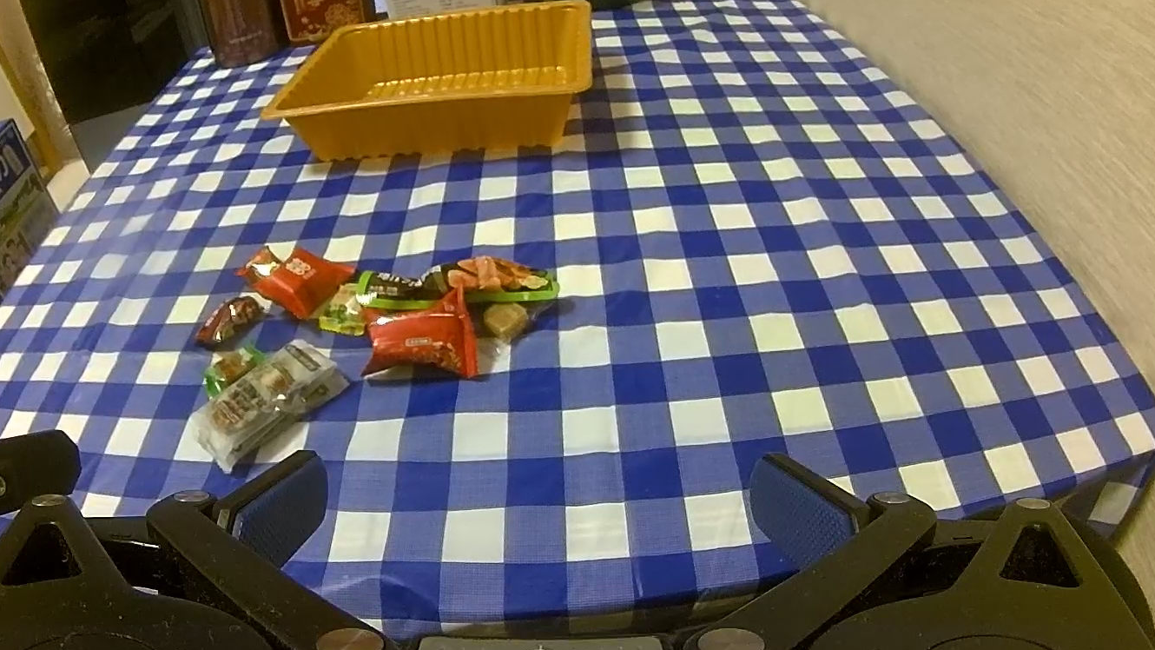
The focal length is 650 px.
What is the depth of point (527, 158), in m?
0.517
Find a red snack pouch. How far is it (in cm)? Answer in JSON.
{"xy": [432, 337], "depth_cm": 34.3}
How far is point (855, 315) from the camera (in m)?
0.360
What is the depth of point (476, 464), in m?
0.312
